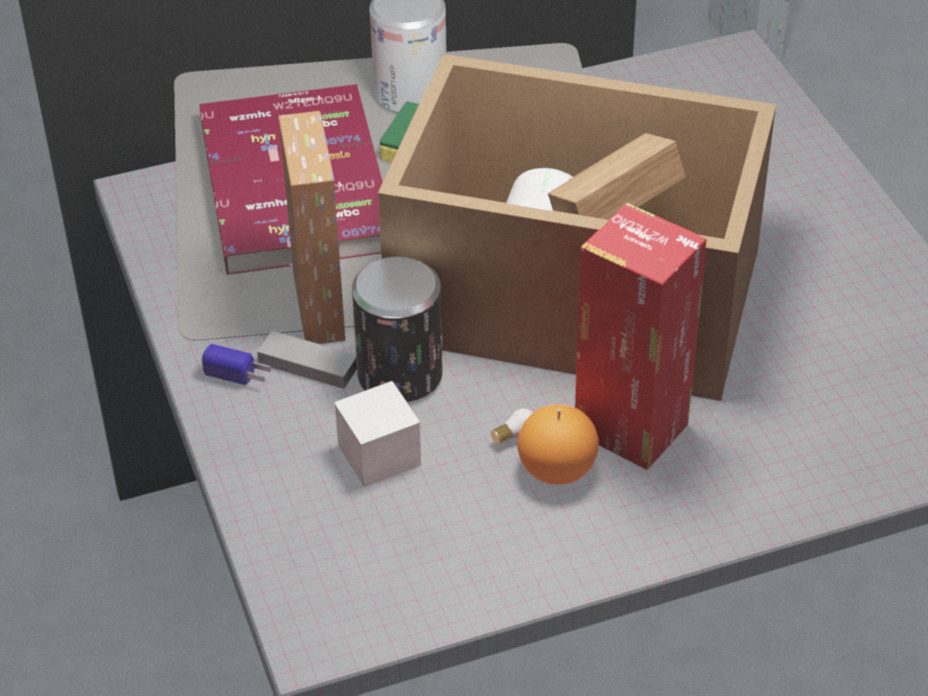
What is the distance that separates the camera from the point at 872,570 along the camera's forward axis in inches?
101.94

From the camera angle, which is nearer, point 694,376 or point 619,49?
point 694,376

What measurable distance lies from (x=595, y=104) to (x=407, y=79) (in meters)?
0.270

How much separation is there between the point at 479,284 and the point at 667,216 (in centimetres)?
23.3

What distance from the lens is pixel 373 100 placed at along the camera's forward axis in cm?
200.1

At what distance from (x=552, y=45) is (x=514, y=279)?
48.6cm

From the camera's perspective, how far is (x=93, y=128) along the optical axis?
2.265 metres

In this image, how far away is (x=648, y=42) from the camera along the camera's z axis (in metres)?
3.437

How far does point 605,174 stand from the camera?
66.15 inches

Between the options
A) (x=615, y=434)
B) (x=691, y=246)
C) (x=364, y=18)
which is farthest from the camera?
(x=364, y=18)

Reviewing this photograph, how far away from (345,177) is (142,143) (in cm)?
50.7

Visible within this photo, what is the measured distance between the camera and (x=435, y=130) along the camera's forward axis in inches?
68.20

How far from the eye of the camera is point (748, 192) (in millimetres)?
1626

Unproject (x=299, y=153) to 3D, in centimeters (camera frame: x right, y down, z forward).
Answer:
(-13.7, -16.2, 164.5)

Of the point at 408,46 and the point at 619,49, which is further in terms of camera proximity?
the point at 619,49

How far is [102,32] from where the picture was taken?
2.184 m

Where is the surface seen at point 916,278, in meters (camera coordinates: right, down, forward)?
(0.414, -0.064, 1.803)

